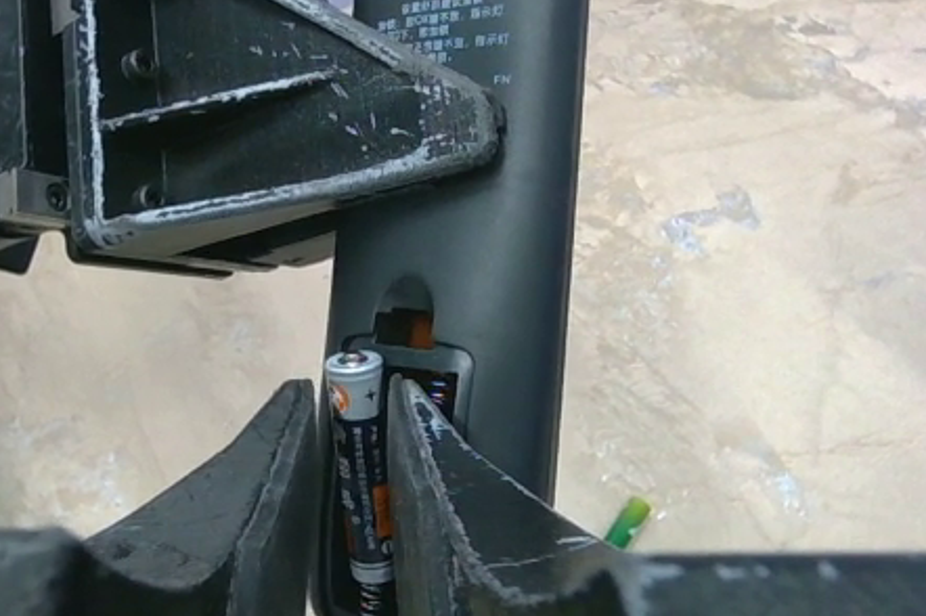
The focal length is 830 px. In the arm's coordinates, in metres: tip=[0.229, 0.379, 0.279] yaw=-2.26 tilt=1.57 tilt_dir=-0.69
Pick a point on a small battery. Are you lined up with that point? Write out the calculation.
Small battery: at (355, 374)
Where the gripper would land if lowered vertically: (348, 396)
Offset right in the picture ≈ 0.003 m
Offset up in the picture ≈ -0.001 m
Picture right, in the arm's axes = (cos(yaw), sin(yaw)) = (cos(-2.26), sin(-2.26)) = (-0.636, -0.772)
Picture up, in the arm's axes = (-sin(yaw), cos(yaw)) = (0.772, -0.636)
Move = offset right × picture right + offset up × picture up = 0.003 × (-0.636, -0.772) + (-0.001) × (0.772, -0.636) = (-0.003, -0.002) m
New position = tip + move = (0.229, 0.379) + (-0.003, -0.002) = (0.226, 0.377) m
Distance to move = √((-0.003)² + (-0.002)²) = 0.004 m
Lined up (within 0.02 m)? 0.004 < 0.02, so yes
